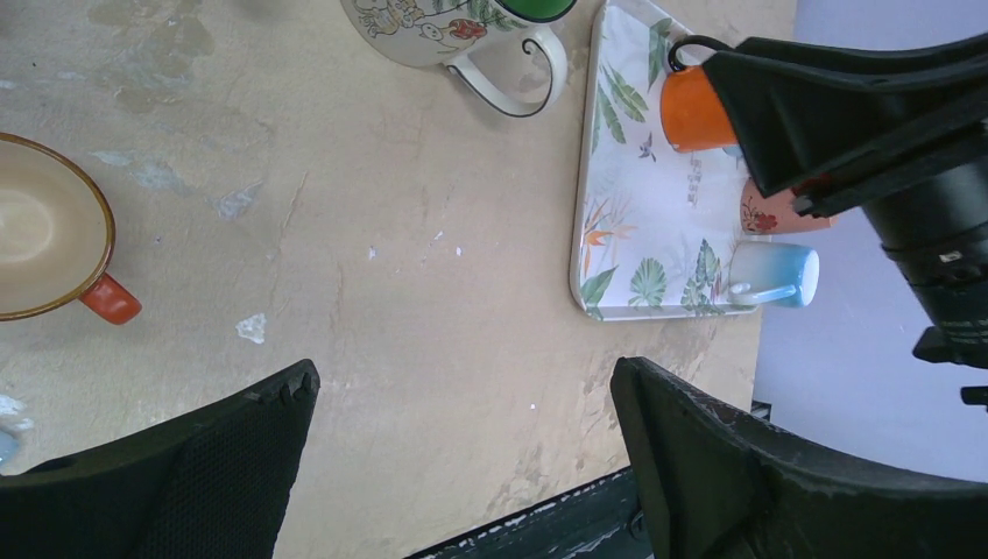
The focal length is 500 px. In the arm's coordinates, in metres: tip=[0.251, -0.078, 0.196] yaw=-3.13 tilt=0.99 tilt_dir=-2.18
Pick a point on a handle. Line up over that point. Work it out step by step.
Handle: pixel (111, 302)
Where the gripper would land: (267, 306)
Error right in the image ≈ -0.075 m
Error up in the image ≈ 0.013 m
Image right, in the arm's axes = (cos(yaw), sin(yaw)) = (cos(-3.13), sin(-3.13)) = (-1.000, -0.012)
Image up, in the arm's axes = (-sin(yaw), cos(yaw)) = (0.012, -1.000)
Move = error right · image right + error up · image up = -0.075 · (-1.000, -0.012) + 0.013 · (0.012, -1.000) = (0.075, -0.012) m
Target = tip + move = (0.251, -0.078) + (0.075, -0.012) = (0.326, -0.090) m
Length of the move = √(0.075² + (-0.012)²) = 0.076 m
Lined up to begin with (within 0.02 m)? 0.076 ≥ 0.02, so no
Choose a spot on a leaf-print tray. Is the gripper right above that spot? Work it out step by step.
Leaf-print tray: pixel (656, 235)
Where the gripper would land: (267, 306)
Error right in the image ≈ 0.402 m
Error up in the image ≈ 0.047 m
Image right, in the arm's axes = (cos(yaw), sin(yaw)) = (cos(-3.13), sin(-3.13)) = (-1.000, -0.012)
Image up, in the arm's axes = (-sin(yaw), cos(yaw)) = (0.012, -1.000)
Move = error right · image right + error up · image up = 0.402 · (-1.000, -0.012) + 0.047 · (0.012, -1.000) = (-0.401, -0.052) m
Target = tip + move = (0.251, -0.078) + (-0.401, -0.052) = (-0.150, -0.130) m
Length of the move = √((-0.401)² + (-0.052)²) = 0.404 m
Lined up (within 0.02 m)? 0.404 ≥ 0.02, so no
